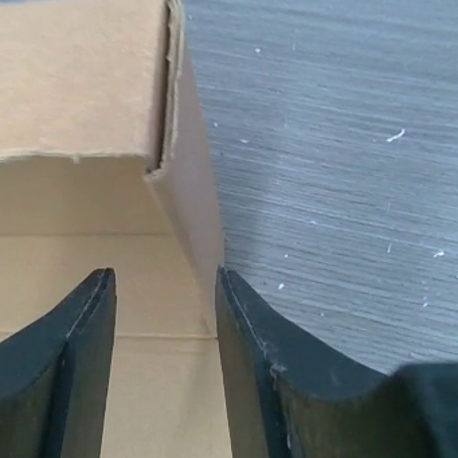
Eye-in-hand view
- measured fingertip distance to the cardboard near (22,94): 64 millimeters
